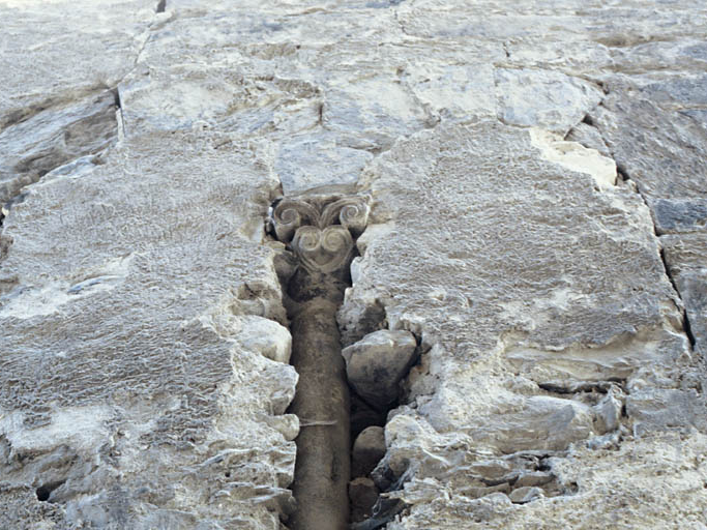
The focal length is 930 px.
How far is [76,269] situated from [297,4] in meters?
1.71

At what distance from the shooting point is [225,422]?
77.4 inches

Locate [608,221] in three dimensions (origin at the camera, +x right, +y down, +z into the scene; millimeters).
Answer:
(657, -113, 2403)

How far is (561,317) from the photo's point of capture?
2.16 m

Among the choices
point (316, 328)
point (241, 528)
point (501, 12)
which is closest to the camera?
point (241, 528)

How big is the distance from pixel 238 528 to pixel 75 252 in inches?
39.8

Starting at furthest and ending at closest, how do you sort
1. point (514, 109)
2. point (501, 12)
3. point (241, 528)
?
point (501, 12) → point (514, 109) → point (241, 528)

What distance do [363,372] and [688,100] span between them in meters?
1.52

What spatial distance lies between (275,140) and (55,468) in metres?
1.26

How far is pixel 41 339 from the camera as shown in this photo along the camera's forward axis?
2204mm

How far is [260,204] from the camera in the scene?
101 inches

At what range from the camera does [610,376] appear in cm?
205

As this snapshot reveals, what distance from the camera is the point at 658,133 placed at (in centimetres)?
281

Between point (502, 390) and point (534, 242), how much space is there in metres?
0.49

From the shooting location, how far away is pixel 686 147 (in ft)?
9.02

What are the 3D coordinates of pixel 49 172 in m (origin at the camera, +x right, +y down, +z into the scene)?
(-0.93, -0.28, 2.84)

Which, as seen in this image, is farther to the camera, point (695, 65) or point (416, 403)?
point (695, 65)

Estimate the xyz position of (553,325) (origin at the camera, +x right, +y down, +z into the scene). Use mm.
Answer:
(459, 139, 2140)

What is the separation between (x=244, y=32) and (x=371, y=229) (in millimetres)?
1323

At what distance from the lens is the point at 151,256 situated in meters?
2.42

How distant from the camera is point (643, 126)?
284cm

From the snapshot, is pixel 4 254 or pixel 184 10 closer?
pixel 4 254

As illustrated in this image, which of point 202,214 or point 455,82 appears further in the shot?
point 455,82
